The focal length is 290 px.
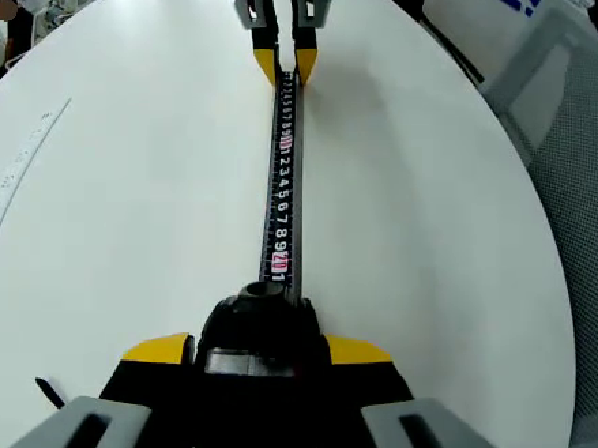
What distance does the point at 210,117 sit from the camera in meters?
0.253

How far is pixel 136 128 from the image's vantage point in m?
0.251

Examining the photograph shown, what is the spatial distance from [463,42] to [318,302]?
8.355 ft

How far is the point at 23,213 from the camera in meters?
0.198

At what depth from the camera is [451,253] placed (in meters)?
0.183

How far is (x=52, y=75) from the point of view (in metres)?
0.367

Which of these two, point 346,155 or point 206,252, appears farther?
point 346,155

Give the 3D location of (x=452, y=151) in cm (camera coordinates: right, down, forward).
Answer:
(14.4, -6.4, 23.3)

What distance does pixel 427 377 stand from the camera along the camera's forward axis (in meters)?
0.143

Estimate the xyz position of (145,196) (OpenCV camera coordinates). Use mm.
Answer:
(-123, -21, 207)

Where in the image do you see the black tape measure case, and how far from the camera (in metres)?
(260,407), 0.072 metres

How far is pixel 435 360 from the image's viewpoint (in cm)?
14.8

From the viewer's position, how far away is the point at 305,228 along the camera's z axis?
0.637ft

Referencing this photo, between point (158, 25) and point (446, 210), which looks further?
point (158, 25)

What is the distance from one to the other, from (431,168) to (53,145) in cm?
41.7

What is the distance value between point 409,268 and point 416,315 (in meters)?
0.031

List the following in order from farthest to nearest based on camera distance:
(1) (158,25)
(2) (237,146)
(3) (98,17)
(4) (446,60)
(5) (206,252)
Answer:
(3) (98,17), (1) (158,25), (4) (446,60), (2) (237,146), (5) (206,252)

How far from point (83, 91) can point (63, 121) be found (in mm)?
71
